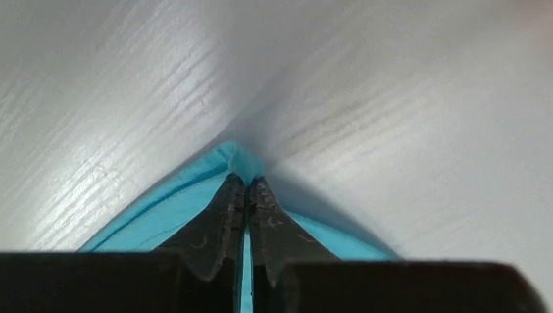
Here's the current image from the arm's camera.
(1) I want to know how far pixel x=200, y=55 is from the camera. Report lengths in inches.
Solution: 5.2 in.
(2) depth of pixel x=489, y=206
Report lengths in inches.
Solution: 6.7 in.
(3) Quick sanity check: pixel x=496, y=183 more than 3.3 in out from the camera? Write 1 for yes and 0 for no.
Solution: 1
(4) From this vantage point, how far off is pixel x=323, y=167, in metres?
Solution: 0.160 m.
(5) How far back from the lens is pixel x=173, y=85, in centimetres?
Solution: 13.9 cm.
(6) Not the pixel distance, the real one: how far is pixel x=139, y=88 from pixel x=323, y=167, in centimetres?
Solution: 7.2 cm.
